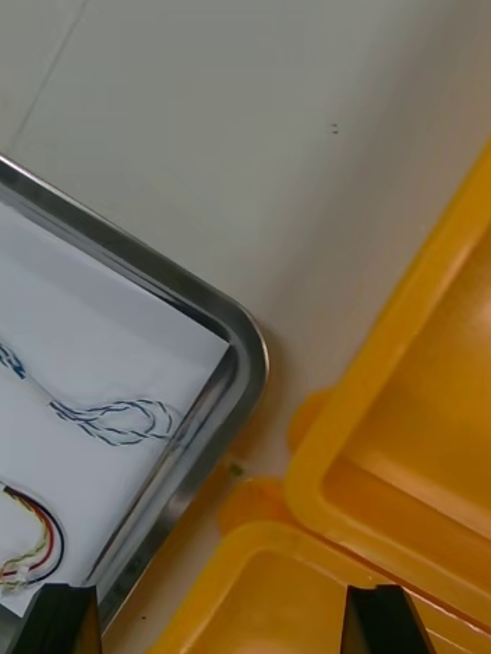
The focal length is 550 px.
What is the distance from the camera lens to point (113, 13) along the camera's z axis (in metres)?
0.27

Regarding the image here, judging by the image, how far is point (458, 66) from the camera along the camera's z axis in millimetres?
279

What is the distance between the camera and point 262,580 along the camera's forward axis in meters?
0.32

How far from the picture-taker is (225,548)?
248 mm

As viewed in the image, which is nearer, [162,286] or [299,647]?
[162,286]

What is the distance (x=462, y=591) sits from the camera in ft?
0.83

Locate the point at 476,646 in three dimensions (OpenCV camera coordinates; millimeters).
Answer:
(108, 149, 256)

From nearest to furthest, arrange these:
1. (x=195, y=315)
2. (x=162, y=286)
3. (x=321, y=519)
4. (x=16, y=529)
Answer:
1. (x=321, y=519)
2. (x=162, y=286)
3. (x=195, y=315)
4. (x=16, y=529)

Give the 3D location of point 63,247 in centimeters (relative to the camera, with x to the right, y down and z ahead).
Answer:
(-9.6, -4.2, 28.8)

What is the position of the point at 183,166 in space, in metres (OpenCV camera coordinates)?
(-0.032, -0.083, 0.285)

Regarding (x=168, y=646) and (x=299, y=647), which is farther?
(x=299, y=647)

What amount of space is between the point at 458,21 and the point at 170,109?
0.487 feet

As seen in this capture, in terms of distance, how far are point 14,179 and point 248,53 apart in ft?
0.43

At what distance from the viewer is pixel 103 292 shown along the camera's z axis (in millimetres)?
292

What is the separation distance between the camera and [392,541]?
249 mm

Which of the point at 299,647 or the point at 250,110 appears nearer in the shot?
the point at 250,110

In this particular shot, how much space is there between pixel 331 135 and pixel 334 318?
9.4 centimetres

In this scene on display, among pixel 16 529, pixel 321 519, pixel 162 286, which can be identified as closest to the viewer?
pixel 321 519

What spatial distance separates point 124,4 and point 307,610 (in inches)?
13.60

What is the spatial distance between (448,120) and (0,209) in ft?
0.77

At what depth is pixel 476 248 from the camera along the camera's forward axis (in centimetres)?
29.3

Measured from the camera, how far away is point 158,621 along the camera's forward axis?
0.33m

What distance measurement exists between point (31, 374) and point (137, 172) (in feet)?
0.41
